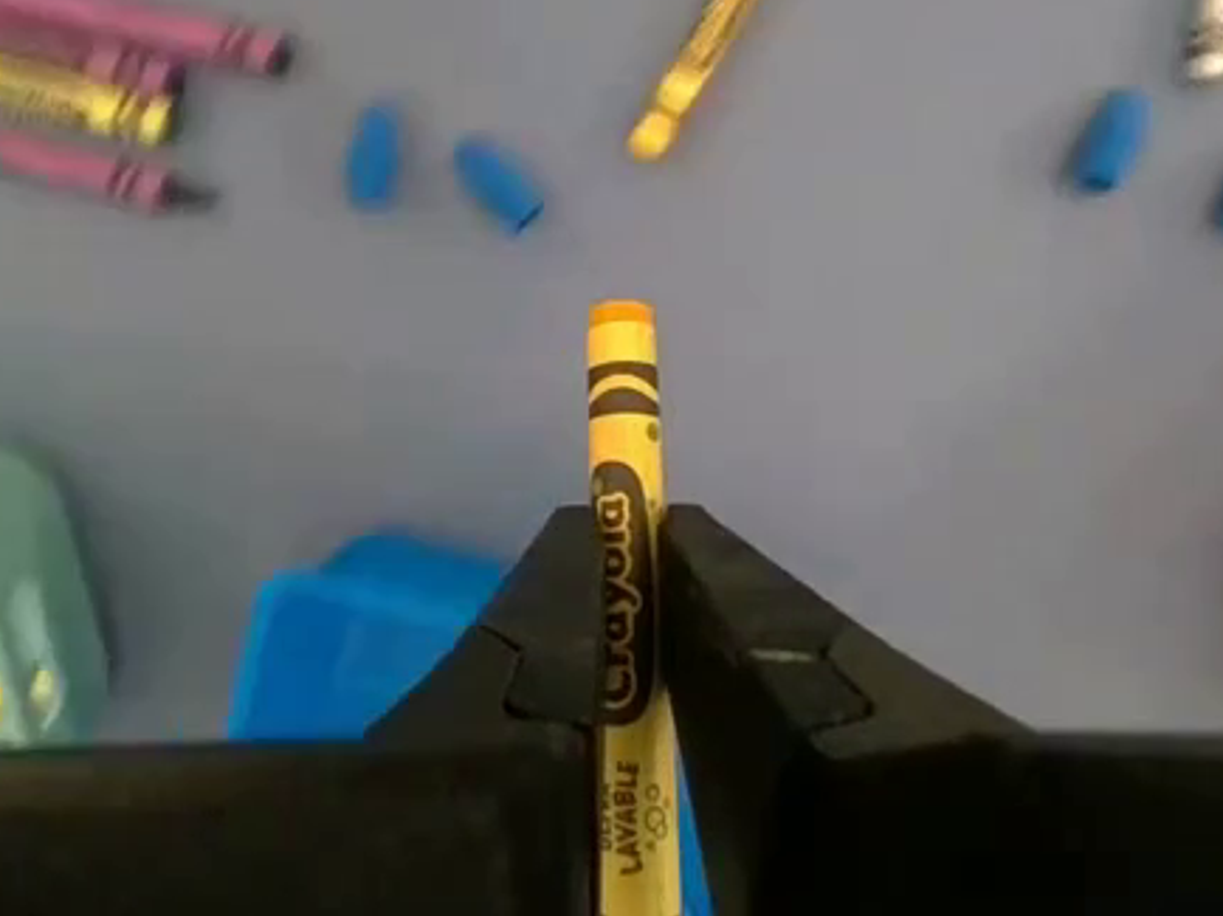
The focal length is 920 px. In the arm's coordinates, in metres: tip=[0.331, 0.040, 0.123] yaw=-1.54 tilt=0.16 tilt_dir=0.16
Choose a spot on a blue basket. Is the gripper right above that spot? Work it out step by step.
Blue basket: at (395, 596)
Where the gripper would land: (599, 383)
Error right in the image ~ -0.043 m
Error up in the image ~ -0.035 m
Image right, in the arm's axes = (cos(yaw), sin(yaw)) = (cos(-1.54), sin(-1.54)) = (0.031, -1.000)
Image up, in the arm's axes = (-sin(yaw), cos(yaw)) = (1.000, 0.031)
Move = error right * image right + error up * image up = -0.043 * (0.031, -1.000) + (-0.035) * (1.000, 0.031) = (-0.036, 0.042) m
New position = tip + move = (0.331, 0.040) + (-0.036, 0.042) = (0.295, 0.082) m
Length of the move = sqrt((-0.036)**2 + 0.042**2) = 0.055 m
Lined up (within 0.02 m)? 0.055 >= 0.02, so no
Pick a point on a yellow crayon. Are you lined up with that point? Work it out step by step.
Yellow crayon: at (641, 846)
Where the gripper would land: (599, 383)
Error right in the image ~ -0.001 m
Error up in the image ~ -0.021 m
Image right, in the arm's axes = (cos(yaw), sin(yaw)) = (cos(-1.54), sin(-1.54)) = (0.031, -1.000)
Image up, in the arm's axes = (-sin(yaw), cos(yaw)) = (1.000, 0.031)
Move = error right * image right + error up * image up = -0.001 * (0.031, -1.000) + (-0.021) * (1.000, 0.031) = (-0.021, 0.000) m
New position = tip + move = (0.331, 0.040) + (-0.021, 0.000) = (0.310, 0.040) m
Length of the move = sqrt((-0.021)**2 + 0.000**2) = 0.021 m
Lined up (within 0.02 m)? 0.021 >= 0.02, so no
